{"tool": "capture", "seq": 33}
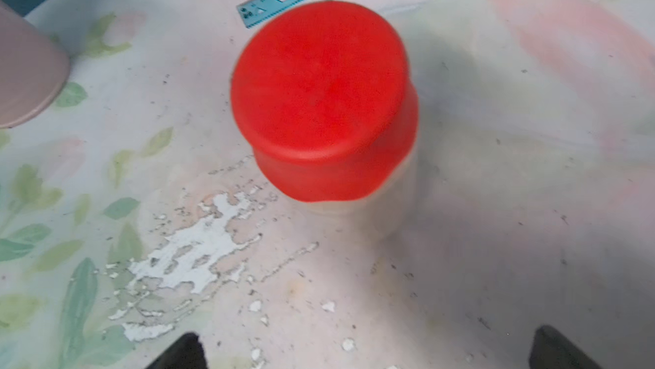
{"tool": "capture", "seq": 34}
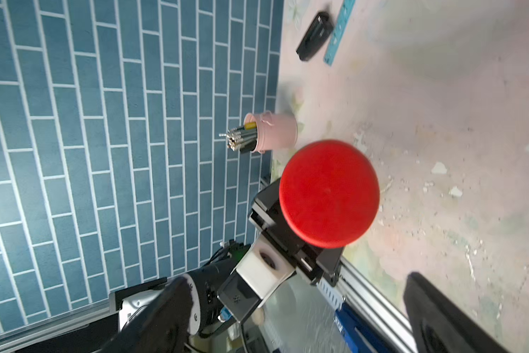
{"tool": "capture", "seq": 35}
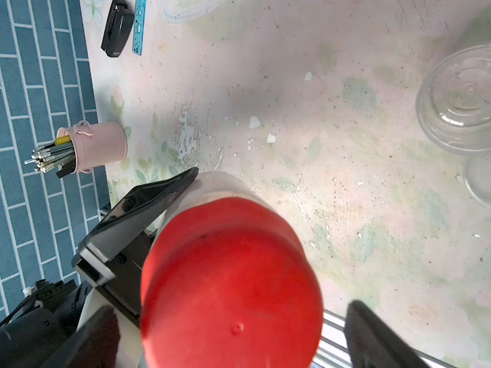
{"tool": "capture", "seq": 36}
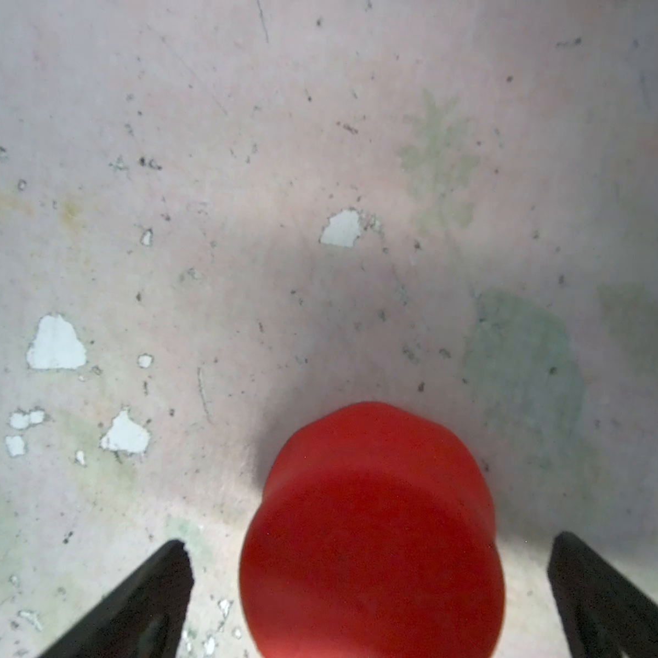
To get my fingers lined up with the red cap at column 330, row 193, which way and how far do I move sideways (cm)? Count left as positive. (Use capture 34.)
-2.2

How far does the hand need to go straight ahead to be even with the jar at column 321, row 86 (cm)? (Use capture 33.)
4.6

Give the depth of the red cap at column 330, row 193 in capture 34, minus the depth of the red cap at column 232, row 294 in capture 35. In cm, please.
5.6

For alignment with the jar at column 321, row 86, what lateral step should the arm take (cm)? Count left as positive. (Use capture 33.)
1.3

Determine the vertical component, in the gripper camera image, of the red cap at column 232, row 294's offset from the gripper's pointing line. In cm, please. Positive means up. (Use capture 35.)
1.1

